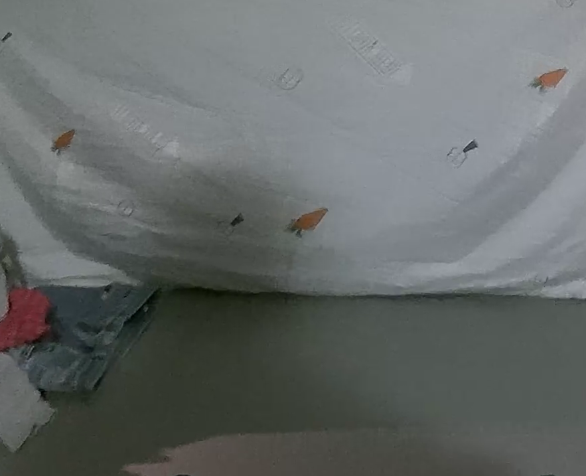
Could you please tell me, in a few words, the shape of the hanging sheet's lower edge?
A gently sagging curve
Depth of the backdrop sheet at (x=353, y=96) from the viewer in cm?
81.1 cm
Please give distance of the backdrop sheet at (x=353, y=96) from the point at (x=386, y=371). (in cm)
44.6 cm
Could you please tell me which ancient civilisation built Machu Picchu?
The Inca
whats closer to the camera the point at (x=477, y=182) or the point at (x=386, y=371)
The point at (x=386, y=371)
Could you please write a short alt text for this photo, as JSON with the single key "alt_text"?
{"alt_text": "A pale printed sheet hanging behind a dull grey-green surface, with crumpled fabric at the left"}
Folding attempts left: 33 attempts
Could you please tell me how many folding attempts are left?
There are 33 attempts left.
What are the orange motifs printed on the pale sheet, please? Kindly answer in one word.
Carrots
